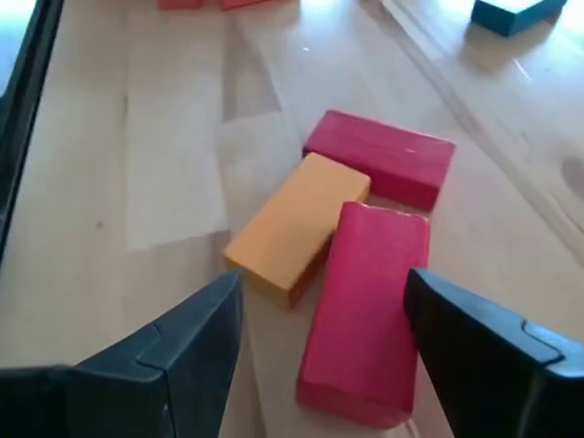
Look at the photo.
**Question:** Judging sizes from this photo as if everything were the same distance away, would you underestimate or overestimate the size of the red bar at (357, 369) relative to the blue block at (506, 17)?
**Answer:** overestimate

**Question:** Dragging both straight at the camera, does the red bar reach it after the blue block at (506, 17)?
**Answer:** no

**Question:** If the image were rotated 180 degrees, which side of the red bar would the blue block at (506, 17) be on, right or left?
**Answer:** left

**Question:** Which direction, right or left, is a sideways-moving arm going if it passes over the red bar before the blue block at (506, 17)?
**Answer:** right

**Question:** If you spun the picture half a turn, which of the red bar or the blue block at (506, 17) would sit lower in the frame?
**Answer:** the blue block

